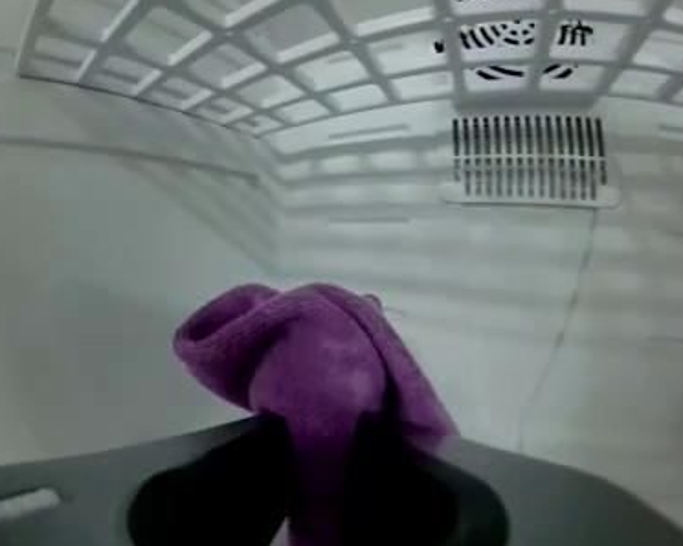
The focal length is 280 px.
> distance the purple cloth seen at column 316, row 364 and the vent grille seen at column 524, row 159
15.5 cm
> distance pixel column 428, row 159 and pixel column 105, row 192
17.7 cm
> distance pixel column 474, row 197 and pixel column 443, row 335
8.5 cm
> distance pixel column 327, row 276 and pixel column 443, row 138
11.8 cm
